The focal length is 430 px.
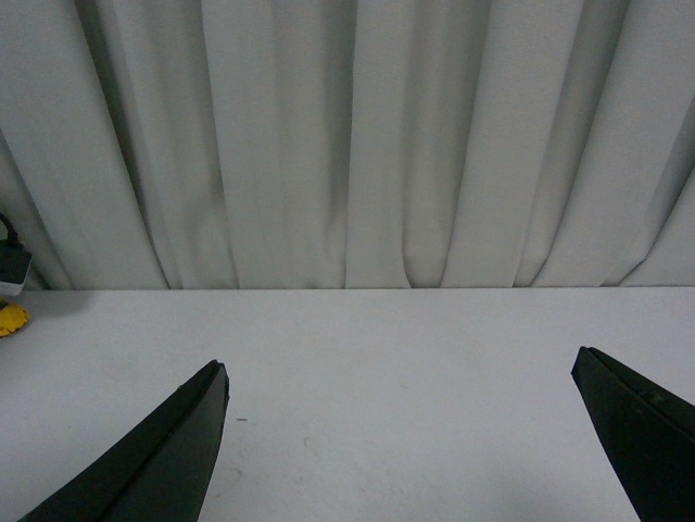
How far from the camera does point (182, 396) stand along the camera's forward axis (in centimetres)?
8.7

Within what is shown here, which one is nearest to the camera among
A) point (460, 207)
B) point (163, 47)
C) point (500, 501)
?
point (500, 501)

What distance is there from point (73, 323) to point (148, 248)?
0.125 m

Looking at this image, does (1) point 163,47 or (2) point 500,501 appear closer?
(2) point 500,501

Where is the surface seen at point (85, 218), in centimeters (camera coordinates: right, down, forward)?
(-30.6, -5.6, 50.0)

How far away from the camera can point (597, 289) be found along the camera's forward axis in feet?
1.898

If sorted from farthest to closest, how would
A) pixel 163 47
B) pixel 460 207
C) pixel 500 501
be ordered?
pixel 460 207, pixel 163 47, pixel 500 501

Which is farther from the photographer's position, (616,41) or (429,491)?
(616,41)

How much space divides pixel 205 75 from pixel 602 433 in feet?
1.451

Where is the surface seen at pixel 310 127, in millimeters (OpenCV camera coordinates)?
(-39, -141, 441)

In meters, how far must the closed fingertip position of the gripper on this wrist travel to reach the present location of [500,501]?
0.302

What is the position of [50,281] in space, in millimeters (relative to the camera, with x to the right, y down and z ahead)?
(-393, 20, 566)

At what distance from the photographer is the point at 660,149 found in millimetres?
442

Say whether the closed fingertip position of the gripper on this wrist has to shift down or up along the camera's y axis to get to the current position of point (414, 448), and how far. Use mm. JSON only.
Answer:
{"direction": "down", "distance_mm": 135}

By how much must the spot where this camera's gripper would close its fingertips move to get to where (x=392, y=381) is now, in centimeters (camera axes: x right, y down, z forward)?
(3.8, 9.5, 34.1)

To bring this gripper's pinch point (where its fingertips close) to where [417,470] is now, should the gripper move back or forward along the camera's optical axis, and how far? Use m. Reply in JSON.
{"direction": "forward", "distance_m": 0.254}

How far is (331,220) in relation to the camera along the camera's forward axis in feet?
1.678

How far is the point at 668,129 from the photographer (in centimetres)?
43.0

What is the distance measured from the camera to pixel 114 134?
451mm

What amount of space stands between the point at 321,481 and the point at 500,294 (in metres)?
0.343

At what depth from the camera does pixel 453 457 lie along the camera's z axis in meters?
0.364

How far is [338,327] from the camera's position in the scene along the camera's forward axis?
20.19 inches

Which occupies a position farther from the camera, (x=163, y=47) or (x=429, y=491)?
(x=163, y=47)

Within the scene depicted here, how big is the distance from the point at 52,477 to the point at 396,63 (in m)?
0.461

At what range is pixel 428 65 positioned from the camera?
0.408 meters

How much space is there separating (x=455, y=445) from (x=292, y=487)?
0.143 metres

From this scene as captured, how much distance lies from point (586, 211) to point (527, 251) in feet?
0.268
